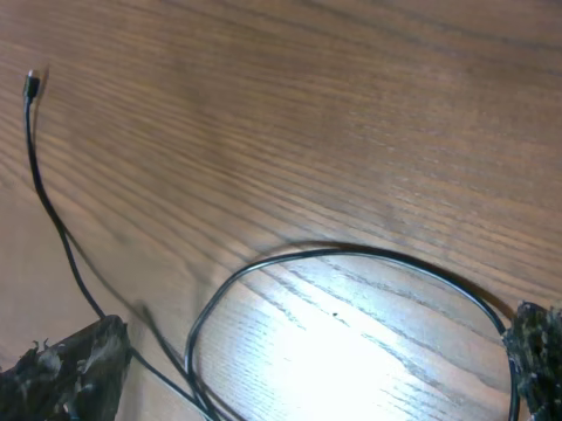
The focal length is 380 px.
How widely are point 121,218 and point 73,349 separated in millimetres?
279

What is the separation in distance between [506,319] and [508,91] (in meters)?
0.130

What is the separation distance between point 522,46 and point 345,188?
0.416 ft

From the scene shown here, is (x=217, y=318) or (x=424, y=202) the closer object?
(x=424, y=202)

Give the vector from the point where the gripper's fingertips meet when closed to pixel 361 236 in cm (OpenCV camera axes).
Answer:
(4.6, -1.7, 15.1)

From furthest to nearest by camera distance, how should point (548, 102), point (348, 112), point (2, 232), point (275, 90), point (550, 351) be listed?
point (2, 232)
point (275, 90)
point (348, 112)
point (548, 102)
point (550, 351)

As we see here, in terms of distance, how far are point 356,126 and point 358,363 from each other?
15.8 centimetres

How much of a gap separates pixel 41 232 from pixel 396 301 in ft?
1.133

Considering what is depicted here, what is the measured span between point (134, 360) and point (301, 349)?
0.169 m

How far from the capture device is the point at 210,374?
1.028 ft

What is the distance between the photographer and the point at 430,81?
21.7 centimetres

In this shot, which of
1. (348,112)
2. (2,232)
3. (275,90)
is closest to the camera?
(348,112)

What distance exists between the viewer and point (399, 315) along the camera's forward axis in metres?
0.239

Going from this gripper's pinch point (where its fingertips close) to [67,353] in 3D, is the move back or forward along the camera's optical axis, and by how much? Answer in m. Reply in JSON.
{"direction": "back", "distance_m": 0.018}

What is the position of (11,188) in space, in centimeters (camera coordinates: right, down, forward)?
(-27.3, -2.2, 40.3)

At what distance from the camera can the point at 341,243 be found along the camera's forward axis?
0.252 m

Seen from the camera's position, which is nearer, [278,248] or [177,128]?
[278,248]

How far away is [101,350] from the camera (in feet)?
0.282

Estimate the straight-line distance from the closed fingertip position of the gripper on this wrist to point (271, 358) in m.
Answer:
0.206

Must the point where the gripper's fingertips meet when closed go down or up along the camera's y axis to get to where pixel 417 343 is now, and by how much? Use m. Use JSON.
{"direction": "down", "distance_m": 0.050}

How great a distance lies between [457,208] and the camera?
218 mm

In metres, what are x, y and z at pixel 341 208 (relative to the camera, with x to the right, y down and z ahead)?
(0.040, -0.001, 0.250)

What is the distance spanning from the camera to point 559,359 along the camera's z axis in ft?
0.238

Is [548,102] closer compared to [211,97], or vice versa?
[548,102]

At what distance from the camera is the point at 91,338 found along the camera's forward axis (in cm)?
8.3

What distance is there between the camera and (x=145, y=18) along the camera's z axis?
0.306 m

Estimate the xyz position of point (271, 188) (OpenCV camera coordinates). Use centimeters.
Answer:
(-0.6, -1.5, 27.1)
